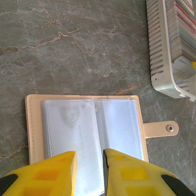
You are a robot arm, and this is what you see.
1. Check which of the snap strap located at (161,129) and the card holder located at (85,122) is farther from the camera.
snap strap
2. Could a parallel gripper set to 3.9 cm close around the snap strap located at (161,129)? Return a boolean.
true
3. Figure out the length of the snap strap located at (161,129). Measure in cm.
4.9
4. Estimate the distance that separates the card holder located at (85,122) and the snap strap located at (161,129). Measure in cm.
13.2
